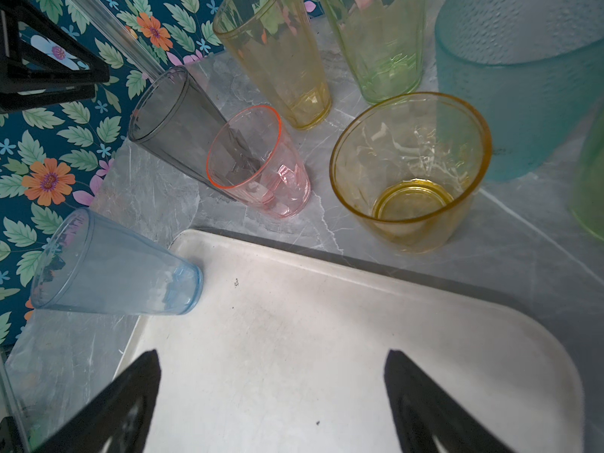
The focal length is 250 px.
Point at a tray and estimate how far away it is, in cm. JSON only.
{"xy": [274, 354], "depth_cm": 23.2}
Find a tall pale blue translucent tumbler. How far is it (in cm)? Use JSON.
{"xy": [103, 269], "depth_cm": 21.1}
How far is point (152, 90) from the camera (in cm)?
27.3
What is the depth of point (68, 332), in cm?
44.0
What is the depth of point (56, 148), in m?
0.603
